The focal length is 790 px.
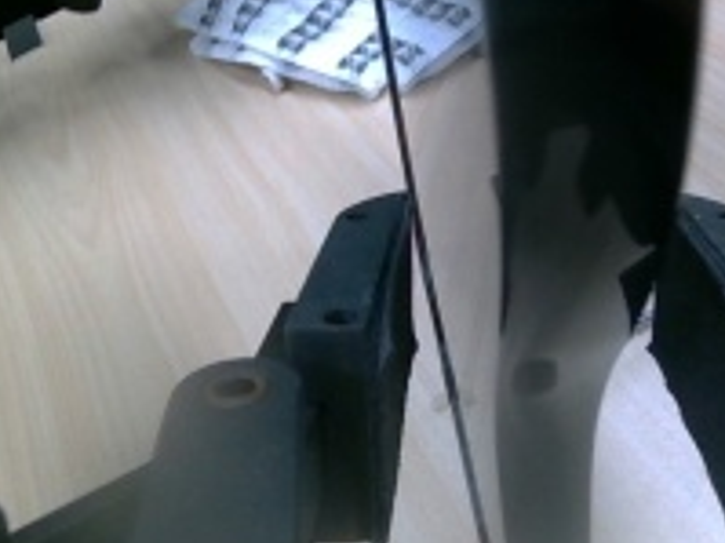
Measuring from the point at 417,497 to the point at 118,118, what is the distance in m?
0.27

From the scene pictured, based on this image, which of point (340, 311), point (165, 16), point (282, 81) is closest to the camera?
point (340, 311)

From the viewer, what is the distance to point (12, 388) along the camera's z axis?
0.32 meters

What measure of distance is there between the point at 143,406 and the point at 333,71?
0.578 ft

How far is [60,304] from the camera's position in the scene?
337mm

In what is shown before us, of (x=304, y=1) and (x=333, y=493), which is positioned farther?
(x=304, y=1)

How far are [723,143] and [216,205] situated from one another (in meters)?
0.20

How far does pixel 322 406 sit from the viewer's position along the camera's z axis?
0.252 ft

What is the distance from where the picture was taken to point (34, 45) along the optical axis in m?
0.50

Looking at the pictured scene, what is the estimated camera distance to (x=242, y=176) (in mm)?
351

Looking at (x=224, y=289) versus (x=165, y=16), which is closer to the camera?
(x=224, y=289)

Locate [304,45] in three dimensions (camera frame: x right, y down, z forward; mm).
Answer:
(-28, -114, 397)

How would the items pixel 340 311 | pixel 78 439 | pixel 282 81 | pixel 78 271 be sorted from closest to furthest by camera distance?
pixel 340 311 < pixel 78 439 < pixel 78 271 < pixel 282 81

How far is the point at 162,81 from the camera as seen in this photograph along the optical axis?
426 millimetres

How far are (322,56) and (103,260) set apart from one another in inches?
5.43

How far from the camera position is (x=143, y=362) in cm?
30.1

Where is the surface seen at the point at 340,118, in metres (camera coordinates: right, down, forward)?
(-0.009, -0.069, 0.354)

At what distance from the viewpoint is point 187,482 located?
0.06 m

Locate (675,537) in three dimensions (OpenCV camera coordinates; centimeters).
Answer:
(7.9, 6.7, 19.6)

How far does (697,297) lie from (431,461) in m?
0.16

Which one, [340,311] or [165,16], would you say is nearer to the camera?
[340,311]

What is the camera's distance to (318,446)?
2.99 inches

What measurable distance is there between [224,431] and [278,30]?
1.231ft
